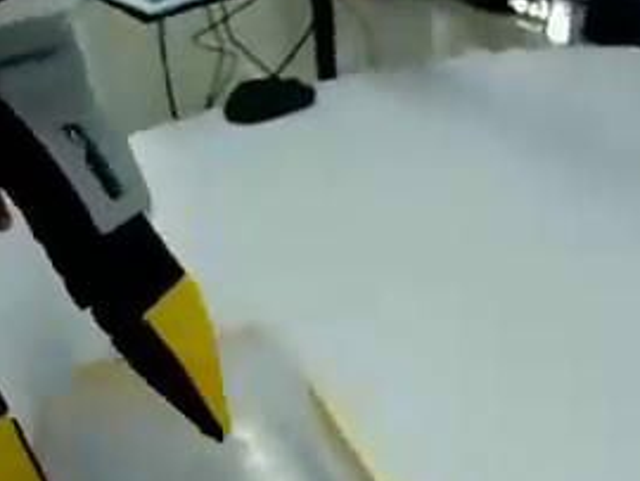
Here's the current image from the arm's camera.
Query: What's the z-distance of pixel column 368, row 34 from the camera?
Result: 331.1 cm
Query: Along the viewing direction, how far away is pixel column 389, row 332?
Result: 28.1 cm
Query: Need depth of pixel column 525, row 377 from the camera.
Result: 25.2 cm
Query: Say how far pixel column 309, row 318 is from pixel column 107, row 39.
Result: 241.2 cm
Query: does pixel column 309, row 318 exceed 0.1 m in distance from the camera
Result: yes
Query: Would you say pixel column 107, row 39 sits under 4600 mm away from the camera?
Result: yes
